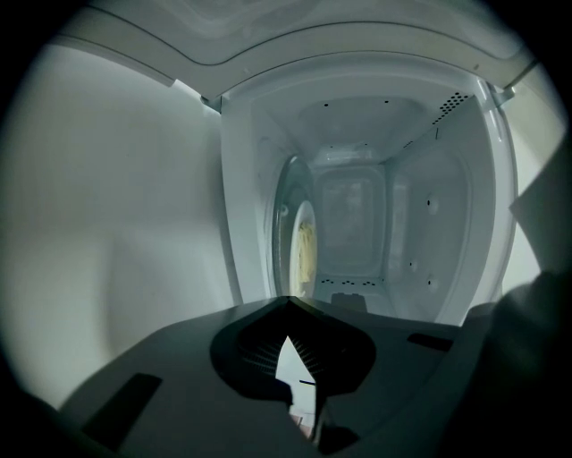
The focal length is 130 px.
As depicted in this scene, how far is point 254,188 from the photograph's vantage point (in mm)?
93

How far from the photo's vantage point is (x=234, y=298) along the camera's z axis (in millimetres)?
129

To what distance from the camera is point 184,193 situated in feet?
0.27

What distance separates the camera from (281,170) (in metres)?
0.12

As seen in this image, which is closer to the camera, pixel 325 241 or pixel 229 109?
pixel 229 109

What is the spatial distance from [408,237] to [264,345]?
281mm

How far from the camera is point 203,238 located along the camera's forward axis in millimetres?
100

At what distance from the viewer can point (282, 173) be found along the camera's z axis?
12.5 centimetres

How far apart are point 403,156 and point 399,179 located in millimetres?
50

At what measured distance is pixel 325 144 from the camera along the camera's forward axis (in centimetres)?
21.5

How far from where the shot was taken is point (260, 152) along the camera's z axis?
0.09 metres

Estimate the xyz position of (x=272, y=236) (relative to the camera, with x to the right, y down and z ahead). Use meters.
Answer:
(-0.011, 0.005, 0.111)

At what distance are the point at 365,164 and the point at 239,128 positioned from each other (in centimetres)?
28.1

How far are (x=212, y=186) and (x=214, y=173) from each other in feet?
0.04

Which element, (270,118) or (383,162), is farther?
(383,162)

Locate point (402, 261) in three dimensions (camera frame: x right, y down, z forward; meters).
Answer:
(0.232, 0.063, 0.216)

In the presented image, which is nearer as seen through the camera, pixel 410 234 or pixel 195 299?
pixel 195 299
